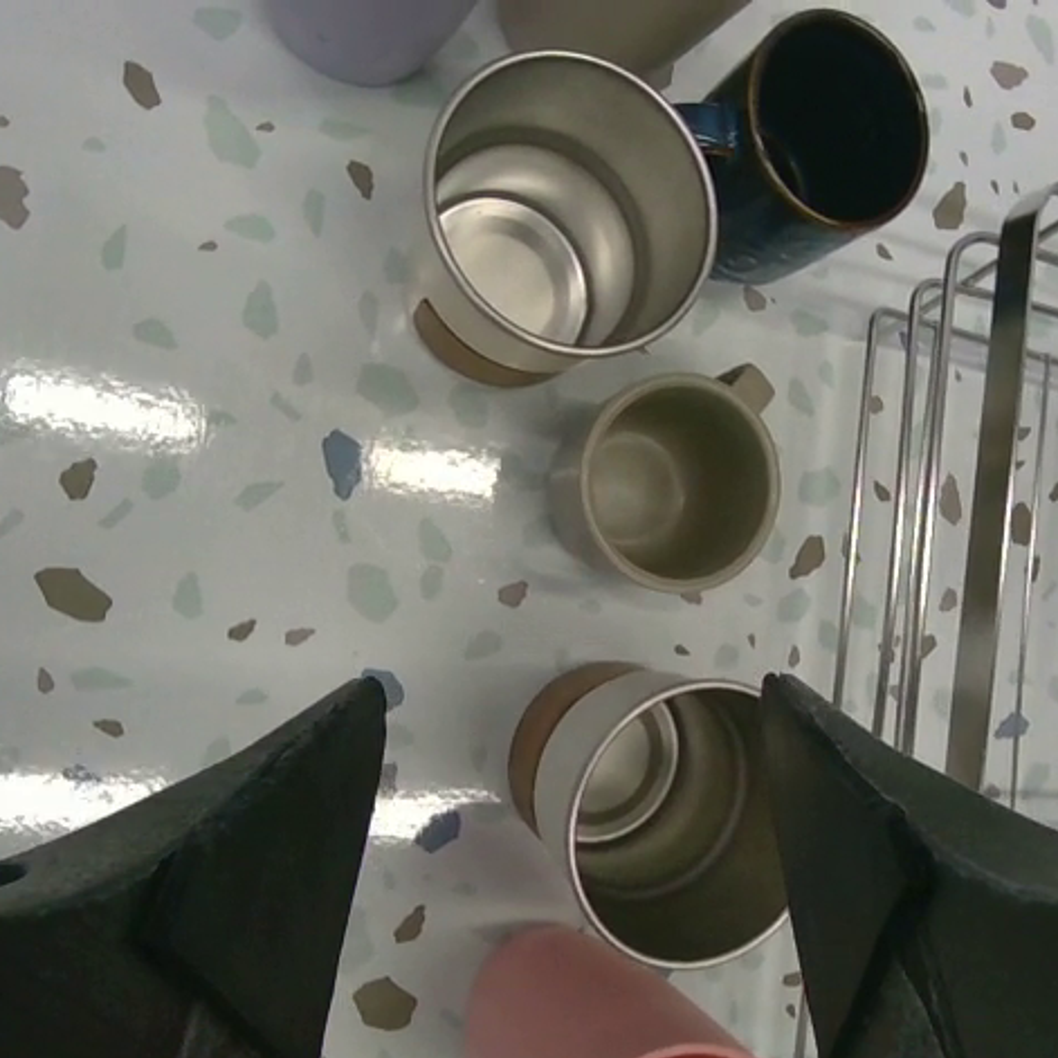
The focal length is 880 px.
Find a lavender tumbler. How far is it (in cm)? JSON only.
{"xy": [367, 43], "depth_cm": 24.5}
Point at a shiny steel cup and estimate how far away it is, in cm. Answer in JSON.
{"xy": [571, 219], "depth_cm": 29.1}
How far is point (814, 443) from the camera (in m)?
0.34
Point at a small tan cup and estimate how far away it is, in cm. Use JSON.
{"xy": [666, 488], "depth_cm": 30.9}
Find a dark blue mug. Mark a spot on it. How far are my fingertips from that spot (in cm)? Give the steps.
Where the fingertips would meet: pixel (574, 691), depth: about 14.8 cm
Dark blue mug: pixel (812, 133), depth: about 28.6 cm
Forward = object depth - fingertip depth = 28.6 - 14.8 = 13.8 cm
Right of the fingertips: about 7.0 cm
Down from the fingertips: about -16.0 cm
Total distance = sqrt(forward^2 + right^2 + down^2) = sqrt(13.8^2 + 7.0^2 + (-16.0)^2) = 22.3 cm
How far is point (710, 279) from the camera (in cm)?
32.6
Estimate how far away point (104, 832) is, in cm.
8.4
